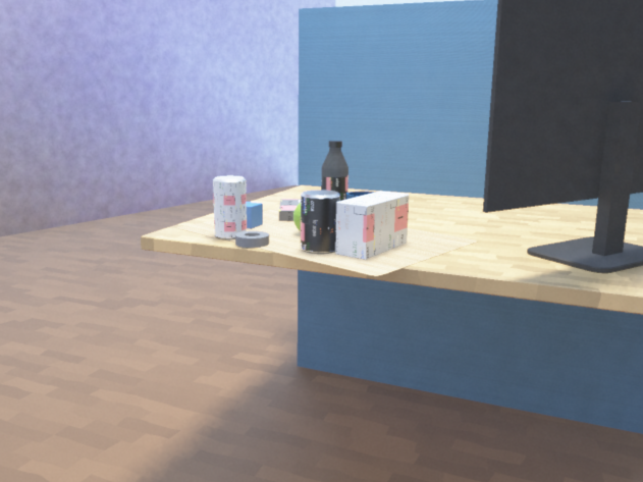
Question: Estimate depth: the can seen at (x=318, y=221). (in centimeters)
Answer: Roughly 117cm

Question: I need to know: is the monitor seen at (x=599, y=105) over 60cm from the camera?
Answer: Yes

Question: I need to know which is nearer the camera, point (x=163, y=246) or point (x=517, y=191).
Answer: Point (x=517, y=191)

